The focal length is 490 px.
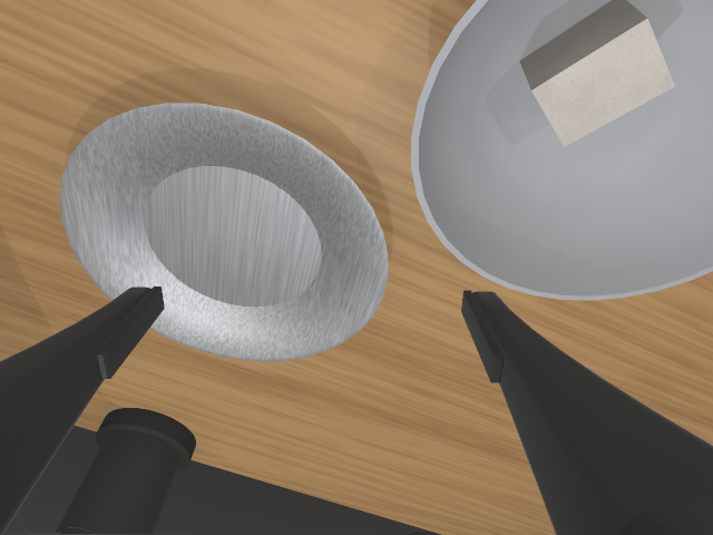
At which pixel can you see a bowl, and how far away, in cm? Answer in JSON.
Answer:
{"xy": [580, 193], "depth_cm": 24.9}

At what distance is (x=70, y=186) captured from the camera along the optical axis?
269 mm

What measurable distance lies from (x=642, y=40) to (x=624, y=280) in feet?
0.360

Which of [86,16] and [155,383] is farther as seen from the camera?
[155,383]

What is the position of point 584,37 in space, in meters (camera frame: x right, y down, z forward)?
(0.088, -0.088, 0.190)

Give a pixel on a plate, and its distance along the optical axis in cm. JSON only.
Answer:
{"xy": [225, 230], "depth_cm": 29.6}

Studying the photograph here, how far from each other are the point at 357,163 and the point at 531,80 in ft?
0.320

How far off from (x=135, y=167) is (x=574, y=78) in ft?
0.711

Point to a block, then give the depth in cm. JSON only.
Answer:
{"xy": [597, 70], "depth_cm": 18.2}

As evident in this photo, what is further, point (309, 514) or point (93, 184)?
point (309, 514)

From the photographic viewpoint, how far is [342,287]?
1.009ft

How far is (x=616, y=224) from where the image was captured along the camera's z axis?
0.245 metres

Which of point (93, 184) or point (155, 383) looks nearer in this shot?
point (93, 184)

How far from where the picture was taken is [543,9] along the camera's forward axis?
19.6 cm

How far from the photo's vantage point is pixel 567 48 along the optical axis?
0.632ft

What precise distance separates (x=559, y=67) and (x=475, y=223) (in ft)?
0.256

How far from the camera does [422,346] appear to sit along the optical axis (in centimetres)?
35.4

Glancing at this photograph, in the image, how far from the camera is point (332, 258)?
0.977 feet

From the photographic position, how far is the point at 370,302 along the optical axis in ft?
1.000

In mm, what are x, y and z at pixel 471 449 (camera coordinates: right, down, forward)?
(103, 163, 441)
